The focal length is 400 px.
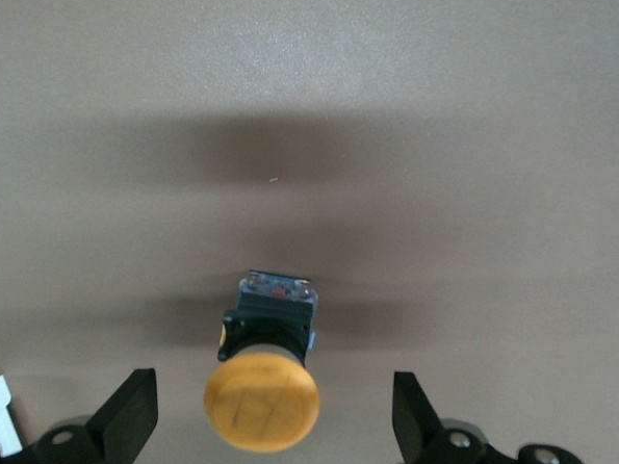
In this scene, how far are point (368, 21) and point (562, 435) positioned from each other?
0.827 feet

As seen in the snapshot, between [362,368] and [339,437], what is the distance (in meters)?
0.048

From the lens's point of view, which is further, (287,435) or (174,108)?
(174,108)

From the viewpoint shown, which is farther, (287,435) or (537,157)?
(537,157)

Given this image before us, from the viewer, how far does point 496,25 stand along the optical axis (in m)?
0.171

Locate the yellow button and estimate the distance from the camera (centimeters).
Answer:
(262, 395), 12.9 centimeters

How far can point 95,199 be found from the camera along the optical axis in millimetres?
187

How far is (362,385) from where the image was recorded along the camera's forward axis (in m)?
0.222

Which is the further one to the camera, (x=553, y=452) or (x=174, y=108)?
(x=174, y=108)

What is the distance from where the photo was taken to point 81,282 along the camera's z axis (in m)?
0.199

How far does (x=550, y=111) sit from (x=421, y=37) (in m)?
0.068

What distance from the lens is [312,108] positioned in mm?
179

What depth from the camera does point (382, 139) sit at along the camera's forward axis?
184 mm

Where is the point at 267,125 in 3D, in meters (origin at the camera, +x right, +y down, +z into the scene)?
(-0.019, -0.048, 0.180)

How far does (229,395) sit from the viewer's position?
0.129 meters

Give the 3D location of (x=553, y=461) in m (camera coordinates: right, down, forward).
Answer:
(0.058, 0.054, 0.094)

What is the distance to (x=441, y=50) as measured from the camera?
17.3 cm

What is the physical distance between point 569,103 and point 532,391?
0.510ft
